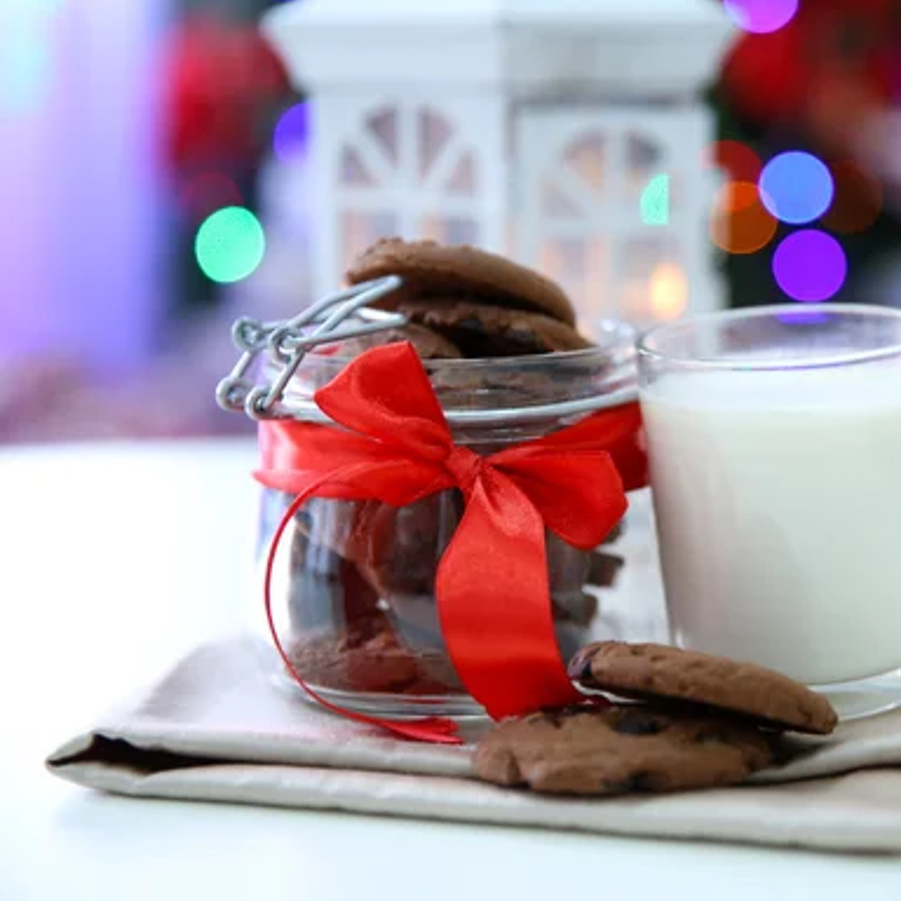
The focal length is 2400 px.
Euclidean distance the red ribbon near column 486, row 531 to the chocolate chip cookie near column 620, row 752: 7.4 centimetres
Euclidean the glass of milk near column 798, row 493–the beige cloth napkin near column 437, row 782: 11.9 centimetres
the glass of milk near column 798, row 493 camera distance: 62.2 centimetres
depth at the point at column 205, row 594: 76.5 centimetres
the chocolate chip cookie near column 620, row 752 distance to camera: 57.7 centimetres
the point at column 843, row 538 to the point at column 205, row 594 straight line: 24.1 centimetres
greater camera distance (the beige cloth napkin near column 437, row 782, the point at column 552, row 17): the point at column 552, row 17
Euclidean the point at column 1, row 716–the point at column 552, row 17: 30.3 centimetres
